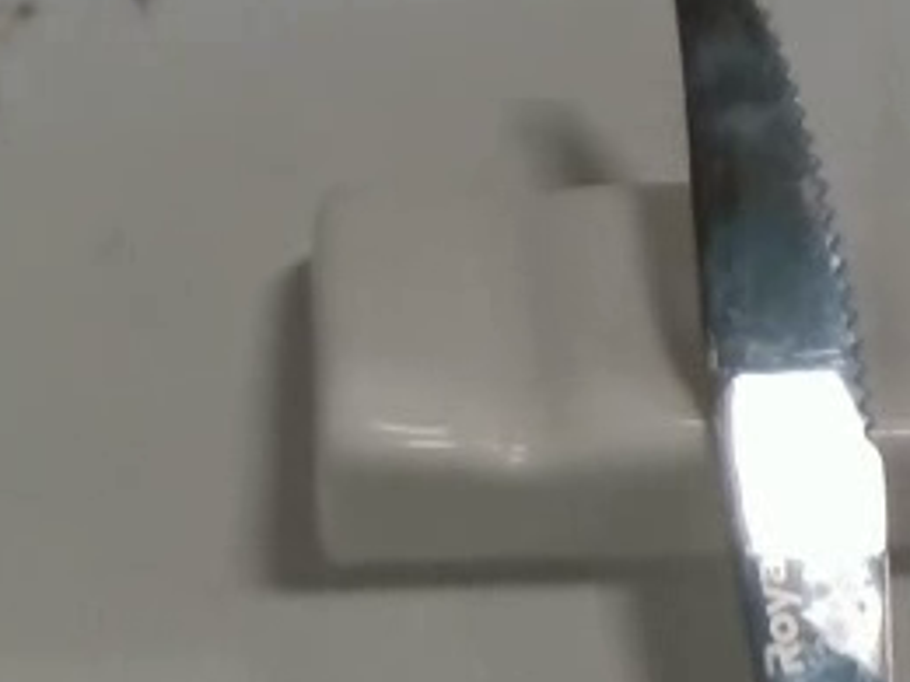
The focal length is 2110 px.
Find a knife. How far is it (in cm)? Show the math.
Location: (803, 470)
Edges: (743, 588), (885, 566)
Size in pixels = sqrt((885 - 743)^2 + (588 - 566)^2) = 144 px
Real size ≈ 1.6 cm
Depth = focal length * real size / size in pixels = 2110 * 1.6 / 144 = 23.4 cm
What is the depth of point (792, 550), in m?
0.227
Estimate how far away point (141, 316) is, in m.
0.251
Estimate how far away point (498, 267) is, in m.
0.234
